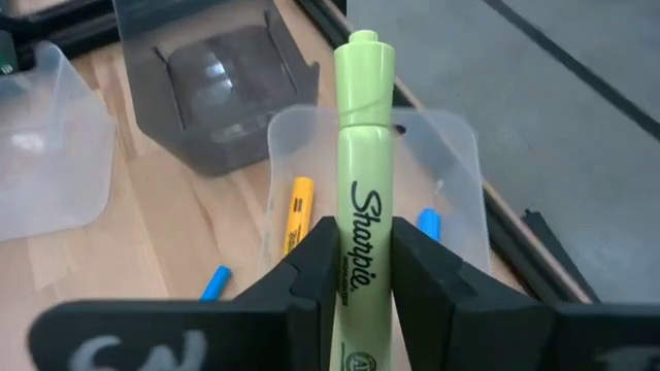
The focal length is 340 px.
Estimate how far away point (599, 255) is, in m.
1.095
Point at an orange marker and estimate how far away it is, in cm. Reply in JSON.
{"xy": [297, 210], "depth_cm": 27.0}
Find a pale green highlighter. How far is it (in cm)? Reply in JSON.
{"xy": [363, 175], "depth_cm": 9.3}
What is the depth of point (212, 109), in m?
0.342
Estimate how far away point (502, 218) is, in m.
0.265
